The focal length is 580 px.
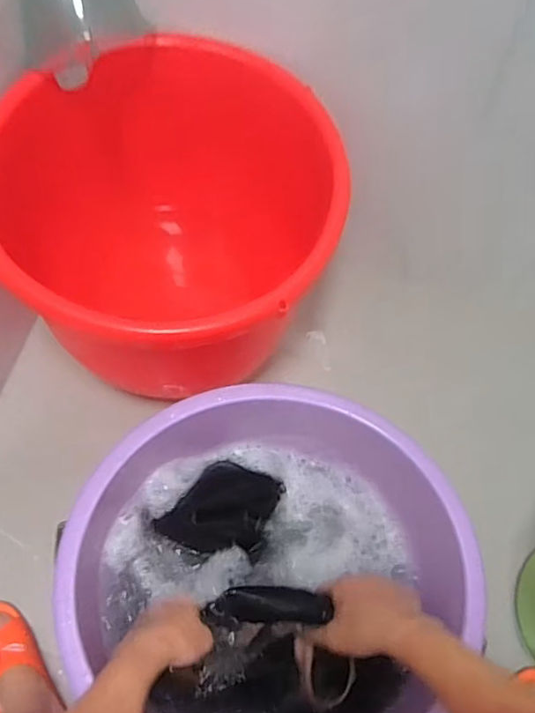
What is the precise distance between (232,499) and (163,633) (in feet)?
0.55

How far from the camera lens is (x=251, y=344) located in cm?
86.8

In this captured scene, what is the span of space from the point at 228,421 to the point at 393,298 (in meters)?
0.56

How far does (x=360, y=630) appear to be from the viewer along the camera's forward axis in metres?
0.44

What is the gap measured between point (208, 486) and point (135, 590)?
0.13m

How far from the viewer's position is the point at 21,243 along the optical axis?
2.812 ft

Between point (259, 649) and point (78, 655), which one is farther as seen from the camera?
point (259, 649)

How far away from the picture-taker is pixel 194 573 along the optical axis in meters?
0.55

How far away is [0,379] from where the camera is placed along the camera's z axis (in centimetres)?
92.8

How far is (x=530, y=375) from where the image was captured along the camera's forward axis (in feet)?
3.56

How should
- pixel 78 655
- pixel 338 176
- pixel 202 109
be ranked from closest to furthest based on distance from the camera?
pixel 78 655 < pixel 338 176 < pixel 202 109

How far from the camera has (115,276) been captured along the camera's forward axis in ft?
3.21

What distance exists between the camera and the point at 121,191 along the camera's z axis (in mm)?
901

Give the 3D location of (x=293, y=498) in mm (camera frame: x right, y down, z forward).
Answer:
(27, 162, 628)

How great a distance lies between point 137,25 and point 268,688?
825 mm

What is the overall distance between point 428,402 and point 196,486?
656 millimetres

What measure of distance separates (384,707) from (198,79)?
786 mm

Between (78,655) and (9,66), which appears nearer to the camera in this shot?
(78,655)

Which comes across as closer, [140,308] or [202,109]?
[202,109]

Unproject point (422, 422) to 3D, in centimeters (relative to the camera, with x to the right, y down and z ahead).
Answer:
(28.9, 14.1, 112.6)

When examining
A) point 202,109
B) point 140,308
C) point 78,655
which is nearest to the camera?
point 78,655

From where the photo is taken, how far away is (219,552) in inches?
21.99

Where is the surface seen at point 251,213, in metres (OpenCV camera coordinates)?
(-0.029, -0.192, 0.953)
